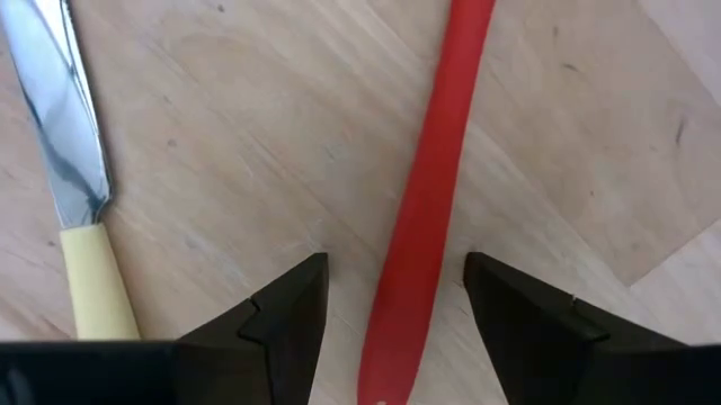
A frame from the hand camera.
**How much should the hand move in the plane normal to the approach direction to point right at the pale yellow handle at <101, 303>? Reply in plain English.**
Just 8.1 centimeters left and 0.4 centimeters down.

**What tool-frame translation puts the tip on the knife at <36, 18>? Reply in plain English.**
Move 8.6 centimeters left, 6.7 centimeters up and 0.2 centimeters back.

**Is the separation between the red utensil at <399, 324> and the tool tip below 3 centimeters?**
Yes

